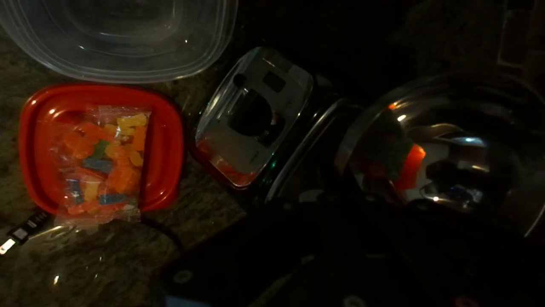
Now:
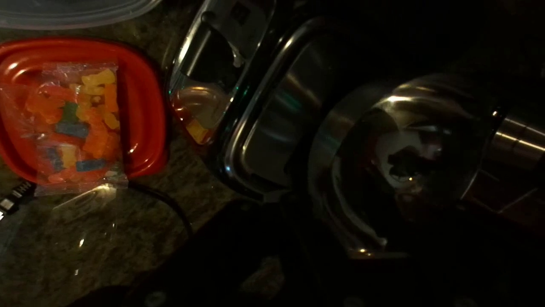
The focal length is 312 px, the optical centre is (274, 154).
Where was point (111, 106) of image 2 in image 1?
[137, 145]
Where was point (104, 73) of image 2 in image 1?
[138, 117]
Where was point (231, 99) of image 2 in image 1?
[273, 152]
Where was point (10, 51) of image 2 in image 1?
[58, 93]
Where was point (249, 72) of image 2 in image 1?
[289, 133]
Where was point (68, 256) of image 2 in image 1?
[63, 289]
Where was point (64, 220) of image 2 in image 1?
[68, 251]
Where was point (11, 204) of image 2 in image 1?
[24, 233]
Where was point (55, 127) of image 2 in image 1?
[82, 162]
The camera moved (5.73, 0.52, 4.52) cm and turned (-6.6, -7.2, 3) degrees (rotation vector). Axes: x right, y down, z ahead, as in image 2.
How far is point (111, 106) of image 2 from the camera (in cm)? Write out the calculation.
Same point in image 1: (137, 145)
Lens distortion: small
Without the rotation = (137, 145) rotated by (6.6, 7.2, -3) degrees = (179, 116)
Parallax in x = 179 - 111 = 68 px
Pixels from centre = 179 - 274 = -95 px
Depth = (focal length · move right - pixels from centre · move ahead) / parallax = (312 · 5.73 - (-95) · 4.52) / 68 = (1787.76 - (-429.4)) / 68 = 2217.16 / 68 = 32.6 cm
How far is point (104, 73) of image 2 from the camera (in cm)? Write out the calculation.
Same point in image 1: (138, 117)
Lens distortion: small
Without the rotation = (138, 117) rotated by (6.6, 7.2, -3) degrees = (178, 88)
Parallax in x = 178 - 104 = 74 px
Pixels from centre = 178 - 274 = -96 px
Depth = (focal length · move right - pixels from centre · move ahead) / parallax = (312 · 5.73 - (-96) · 4.52) / 74 = (1787.76 - (-433.92)) / 74 = 2221.68 / 74 = 30.0 cm
